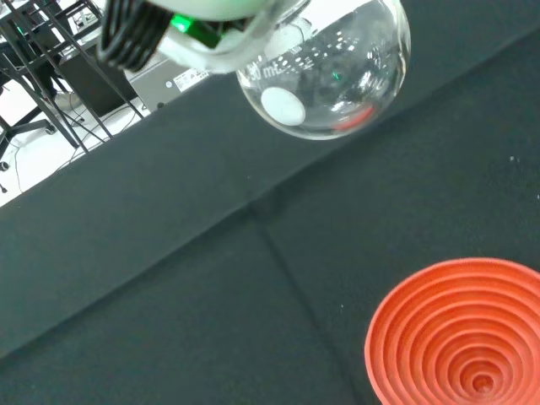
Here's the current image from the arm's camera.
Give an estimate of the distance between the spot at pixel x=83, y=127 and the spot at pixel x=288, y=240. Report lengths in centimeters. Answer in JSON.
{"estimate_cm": 294.9}

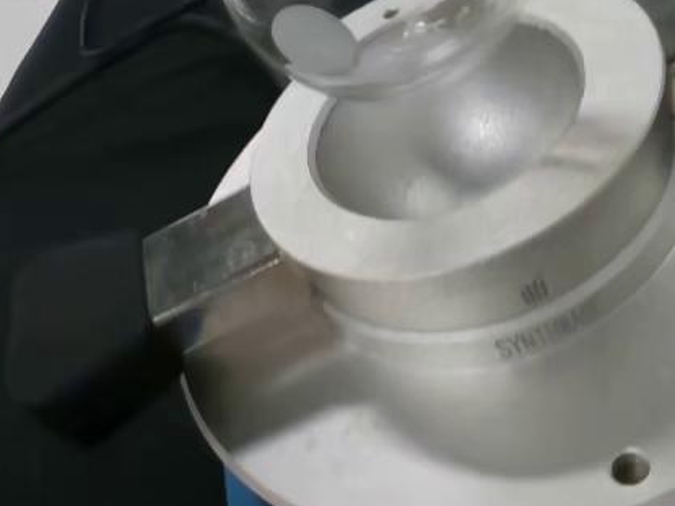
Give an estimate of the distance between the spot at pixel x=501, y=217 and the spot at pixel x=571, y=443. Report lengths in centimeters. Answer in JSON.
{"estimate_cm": 3.7}

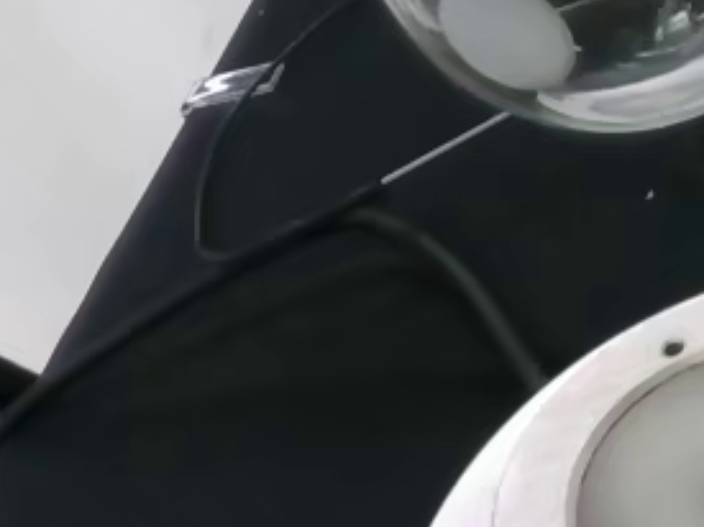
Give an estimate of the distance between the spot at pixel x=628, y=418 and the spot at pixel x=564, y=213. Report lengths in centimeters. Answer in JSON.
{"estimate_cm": 24.7}

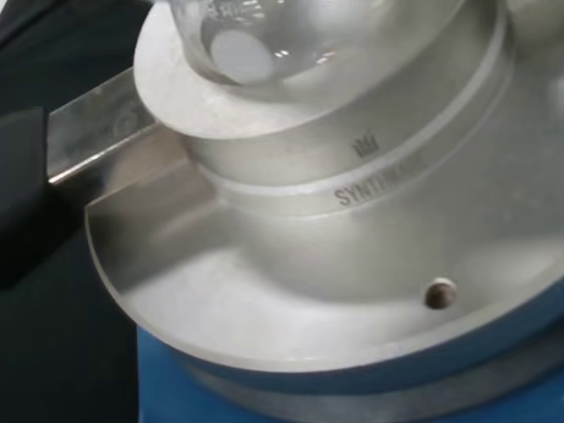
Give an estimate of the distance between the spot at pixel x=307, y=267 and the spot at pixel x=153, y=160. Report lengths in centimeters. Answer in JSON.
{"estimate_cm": 4.5}

